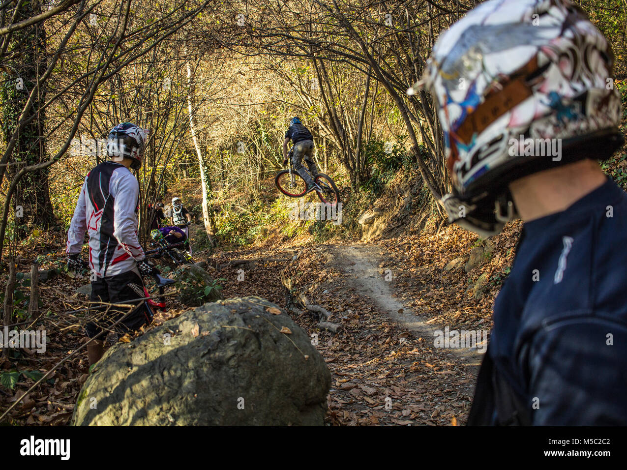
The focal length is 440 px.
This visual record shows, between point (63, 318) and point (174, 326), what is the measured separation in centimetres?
139

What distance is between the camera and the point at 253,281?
14.3 metres

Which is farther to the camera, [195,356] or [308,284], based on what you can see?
[308,284]

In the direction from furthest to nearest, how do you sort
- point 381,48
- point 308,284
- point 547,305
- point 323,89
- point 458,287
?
1. point 323,89
2. point 381,48
3. point 308,284
4. point 458,287
5. point 547,305

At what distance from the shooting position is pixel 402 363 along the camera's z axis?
256 inches

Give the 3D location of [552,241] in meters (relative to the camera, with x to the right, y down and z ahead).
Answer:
(0.44, 0.01, 0.82)

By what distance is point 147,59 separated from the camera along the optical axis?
427 inches

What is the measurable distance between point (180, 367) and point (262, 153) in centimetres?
2283

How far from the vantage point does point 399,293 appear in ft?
33.4

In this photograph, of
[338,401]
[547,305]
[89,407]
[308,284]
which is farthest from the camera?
[308,284]

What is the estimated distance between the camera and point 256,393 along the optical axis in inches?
119

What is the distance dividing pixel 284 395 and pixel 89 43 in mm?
7916

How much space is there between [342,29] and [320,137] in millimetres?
9754

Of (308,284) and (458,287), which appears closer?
(458,287)

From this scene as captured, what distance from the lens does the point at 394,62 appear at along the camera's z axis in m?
14.4

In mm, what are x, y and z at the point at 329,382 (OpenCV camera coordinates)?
(127, 1181, 3548)

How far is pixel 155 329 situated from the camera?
10.5ft

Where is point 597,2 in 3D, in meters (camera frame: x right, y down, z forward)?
(7.37, -6.03, 11.44)

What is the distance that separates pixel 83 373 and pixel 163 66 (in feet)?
28.4

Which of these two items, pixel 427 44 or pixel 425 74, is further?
pixel 427 44

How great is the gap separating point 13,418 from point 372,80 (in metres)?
16.6

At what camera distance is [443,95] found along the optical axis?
1.02m

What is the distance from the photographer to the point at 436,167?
1246 cm
